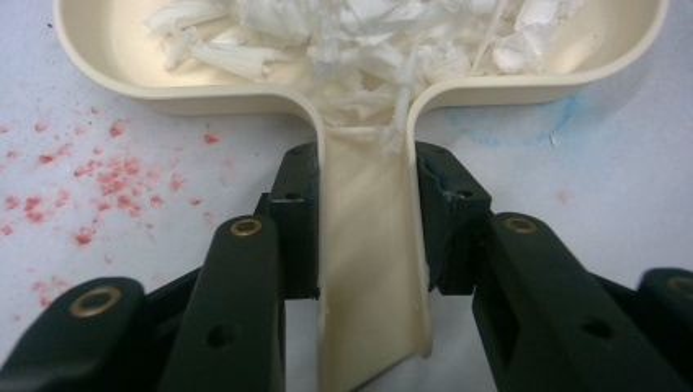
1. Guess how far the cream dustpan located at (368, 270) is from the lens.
0.091 meters
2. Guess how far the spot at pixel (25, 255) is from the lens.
0.112 meters
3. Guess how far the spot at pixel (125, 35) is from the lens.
0.104 meters
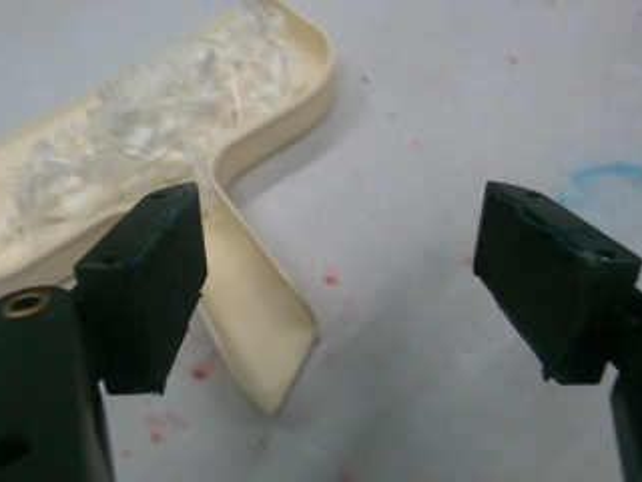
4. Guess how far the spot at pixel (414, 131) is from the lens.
0.173 meters
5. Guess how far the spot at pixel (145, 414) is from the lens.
0.132 meters
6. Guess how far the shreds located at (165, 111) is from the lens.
0.168 meters
